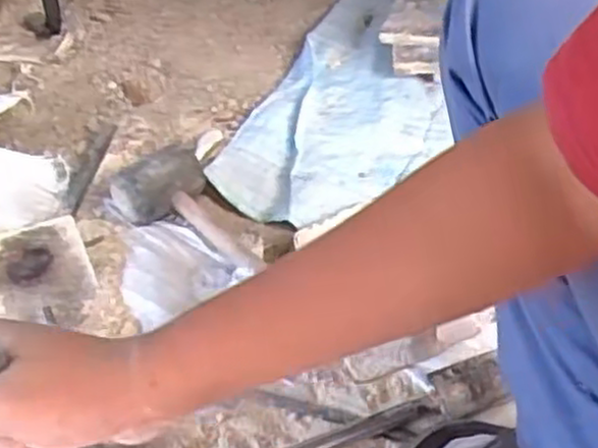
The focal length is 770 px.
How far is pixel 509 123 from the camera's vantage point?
0.40 m

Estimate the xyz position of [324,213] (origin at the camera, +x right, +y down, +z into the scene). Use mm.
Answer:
(34, -13, 932)

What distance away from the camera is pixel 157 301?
83.7cm

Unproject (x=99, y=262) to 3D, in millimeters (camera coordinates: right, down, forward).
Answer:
(-218, 43, 882)

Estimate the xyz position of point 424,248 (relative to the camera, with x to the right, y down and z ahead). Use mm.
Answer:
(67, 13, 400)

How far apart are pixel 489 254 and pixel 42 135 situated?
0.81m

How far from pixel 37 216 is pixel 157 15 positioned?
44.2 cm

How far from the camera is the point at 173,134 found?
3.454ft

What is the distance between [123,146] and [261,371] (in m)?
0.68

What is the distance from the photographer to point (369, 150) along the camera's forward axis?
3.304 ft

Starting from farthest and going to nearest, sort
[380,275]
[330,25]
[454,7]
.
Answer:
[330,25] → [454,7] → [380,275]

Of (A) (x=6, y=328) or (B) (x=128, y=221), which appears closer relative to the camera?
(A) (x=6, y=328)

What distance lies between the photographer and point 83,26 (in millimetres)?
1243

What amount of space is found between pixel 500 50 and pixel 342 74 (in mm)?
614

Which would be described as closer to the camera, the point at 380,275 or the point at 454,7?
the point at 380,275

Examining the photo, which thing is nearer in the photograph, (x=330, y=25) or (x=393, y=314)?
(x=393, y=314)

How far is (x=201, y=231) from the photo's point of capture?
0.90m

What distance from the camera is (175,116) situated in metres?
1.08

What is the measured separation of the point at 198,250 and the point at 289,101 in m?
0.29

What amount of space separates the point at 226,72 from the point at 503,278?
801mm

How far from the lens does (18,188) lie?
0.97 metres

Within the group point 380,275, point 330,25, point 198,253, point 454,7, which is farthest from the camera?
point 330,25

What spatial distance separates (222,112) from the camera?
1081 millimetres
